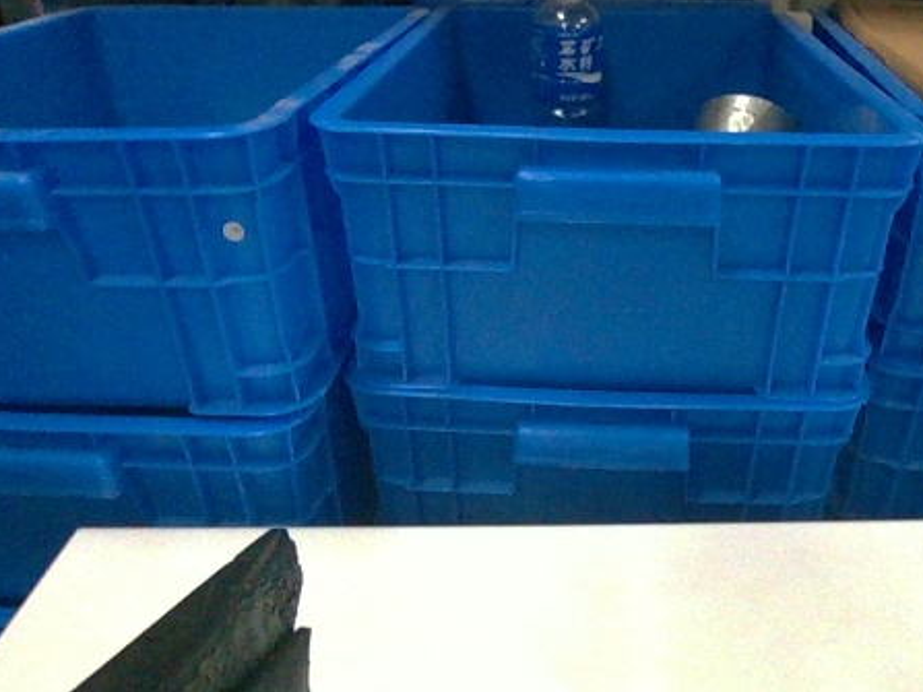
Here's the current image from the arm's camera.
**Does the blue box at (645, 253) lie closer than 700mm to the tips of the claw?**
Yes.

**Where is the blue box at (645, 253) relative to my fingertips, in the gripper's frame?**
30mm to the right, 111mm down, 334mm forward.

